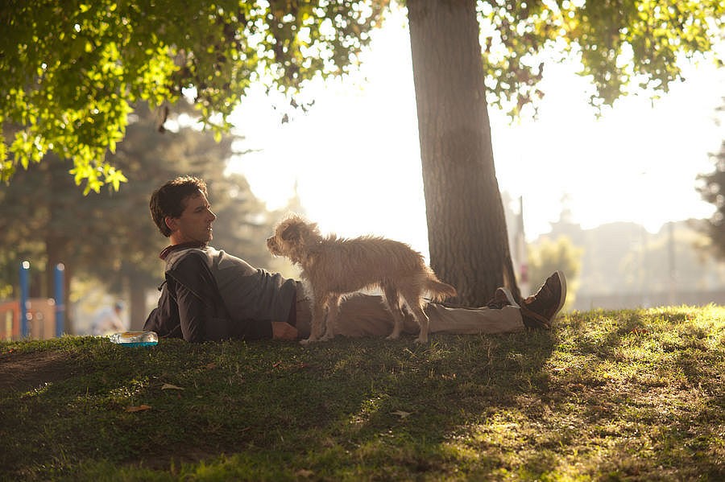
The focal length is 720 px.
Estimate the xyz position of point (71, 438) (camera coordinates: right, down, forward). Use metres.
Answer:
(-1.91, 1.30, 4.73)

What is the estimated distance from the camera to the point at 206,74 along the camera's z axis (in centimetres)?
899

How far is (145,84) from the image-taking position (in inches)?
331

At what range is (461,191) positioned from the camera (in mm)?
8109

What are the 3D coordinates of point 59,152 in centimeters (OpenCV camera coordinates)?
(-342, -100, 812)

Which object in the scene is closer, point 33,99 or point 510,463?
point 510,463

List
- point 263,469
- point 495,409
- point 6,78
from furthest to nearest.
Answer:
point 6,78 → point 495,409 → point 263,469

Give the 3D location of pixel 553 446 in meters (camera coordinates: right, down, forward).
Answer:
(1.23, 1.33, 4.64)

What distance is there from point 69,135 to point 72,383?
3479 millimetres

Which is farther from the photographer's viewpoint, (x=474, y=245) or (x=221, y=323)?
(x=474, y=245)

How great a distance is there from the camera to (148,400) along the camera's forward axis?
17.3 feet

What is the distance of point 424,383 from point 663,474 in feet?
6.23

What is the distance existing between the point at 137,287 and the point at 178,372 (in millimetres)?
30935

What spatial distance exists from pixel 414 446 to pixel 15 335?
50.8 feet

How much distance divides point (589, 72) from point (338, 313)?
21.1 feet

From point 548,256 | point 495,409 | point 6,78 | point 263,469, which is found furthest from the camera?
point 548,256

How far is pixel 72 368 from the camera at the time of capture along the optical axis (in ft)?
19.8

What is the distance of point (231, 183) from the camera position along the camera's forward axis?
3609cm

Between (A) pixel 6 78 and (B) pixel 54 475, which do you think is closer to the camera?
(B) pixel 54 475

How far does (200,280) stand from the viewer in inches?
247

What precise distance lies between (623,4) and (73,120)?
6.80m

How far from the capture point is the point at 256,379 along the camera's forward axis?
569cm

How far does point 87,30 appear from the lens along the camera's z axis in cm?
751
